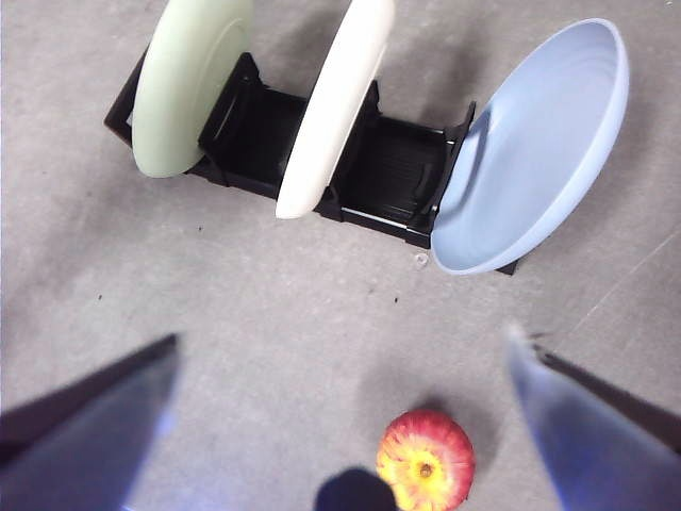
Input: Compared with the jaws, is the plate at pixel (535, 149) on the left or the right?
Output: Right
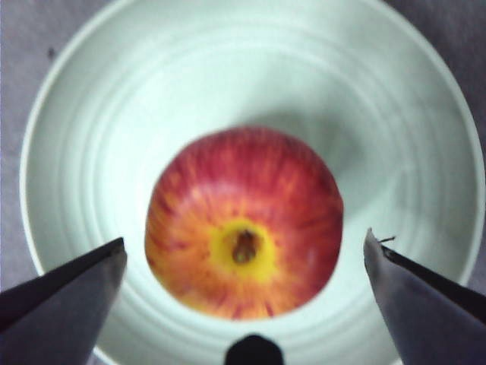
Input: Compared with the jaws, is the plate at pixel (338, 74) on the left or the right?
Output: Right
